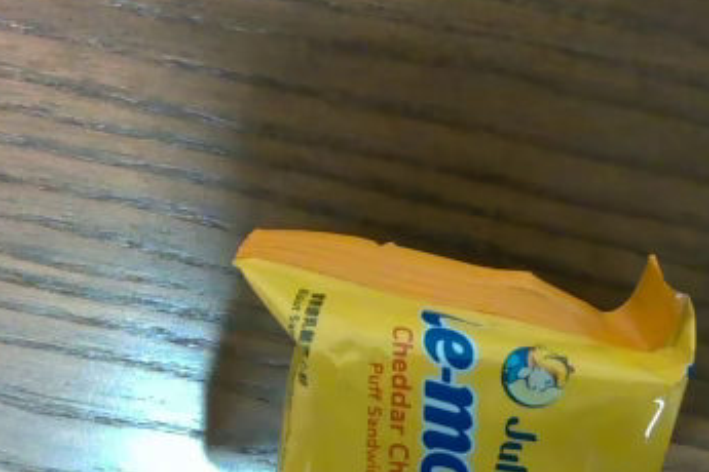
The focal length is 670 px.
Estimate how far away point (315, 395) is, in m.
0.080
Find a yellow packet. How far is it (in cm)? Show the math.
Pixel: (486, 397)
Endpoints: (281, 453), (664, 450)
Apparent size = √((664 − 281)² + (453 − 450)²) = 383 px
Real size ≈ 4.8 cm
Distance = focal length × real size / apparent size = 670 × 4.8 / 383 = 8.4 cm
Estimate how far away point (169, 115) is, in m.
0.099
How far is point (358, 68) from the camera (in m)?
0.097
